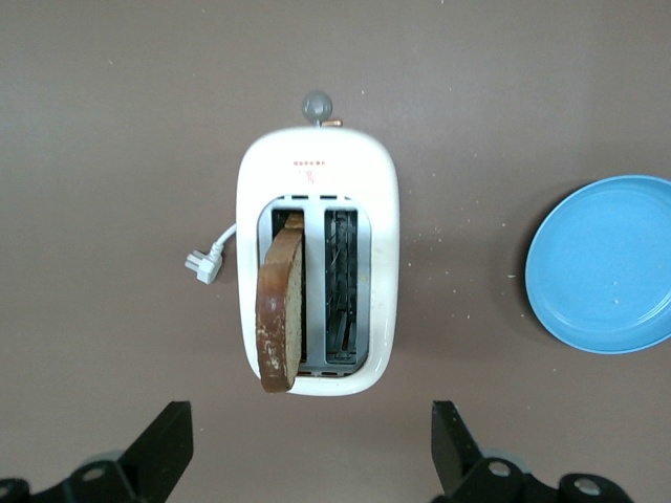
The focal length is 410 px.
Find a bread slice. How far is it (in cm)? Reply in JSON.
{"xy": [280, 275], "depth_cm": 26.1}
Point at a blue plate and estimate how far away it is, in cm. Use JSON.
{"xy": [600, 252], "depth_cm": 45.1}
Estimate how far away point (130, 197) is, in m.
0.488
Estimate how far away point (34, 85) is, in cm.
47.0
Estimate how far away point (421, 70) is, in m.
0.432
